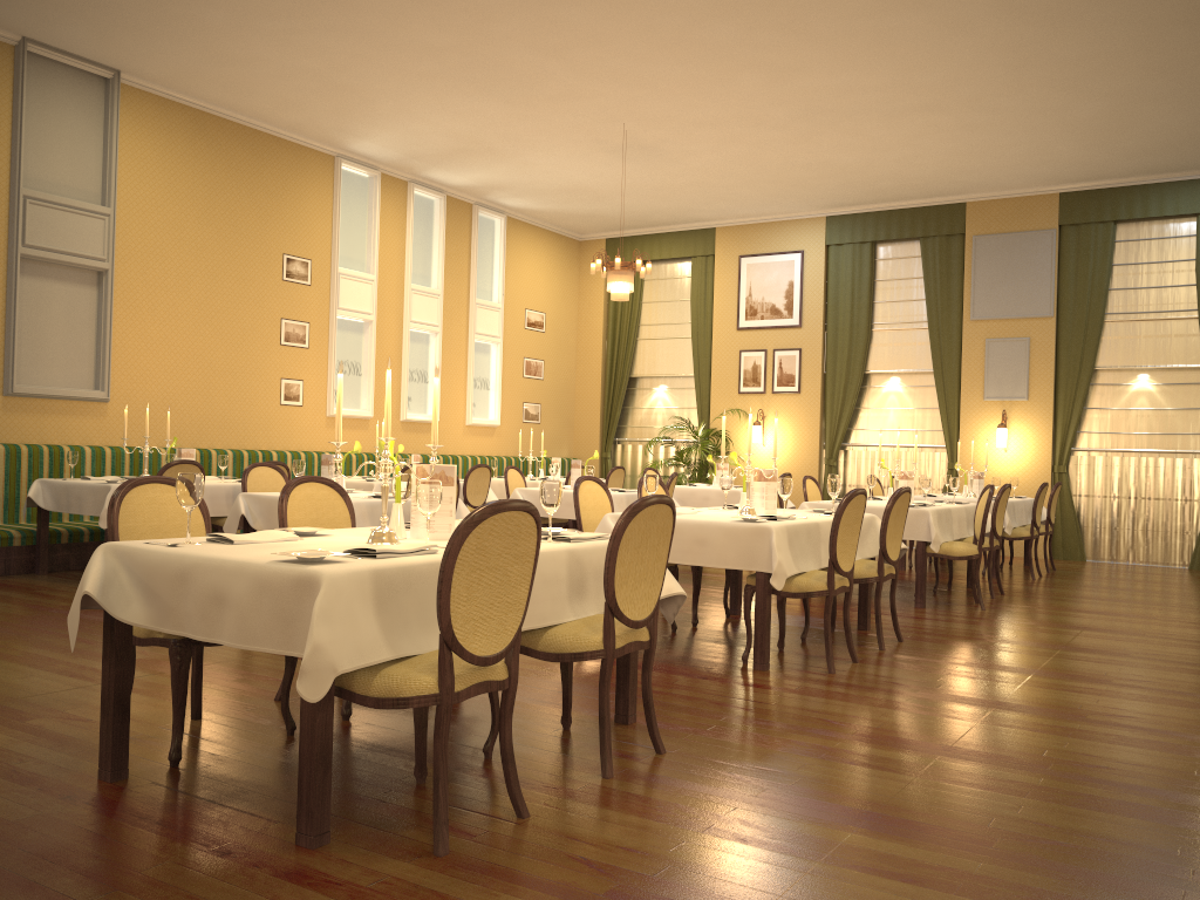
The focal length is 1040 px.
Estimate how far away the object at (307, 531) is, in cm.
381.4
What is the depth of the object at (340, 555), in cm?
311.1
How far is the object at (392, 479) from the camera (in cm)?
382.0
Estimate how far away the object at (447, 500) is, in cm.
378.4
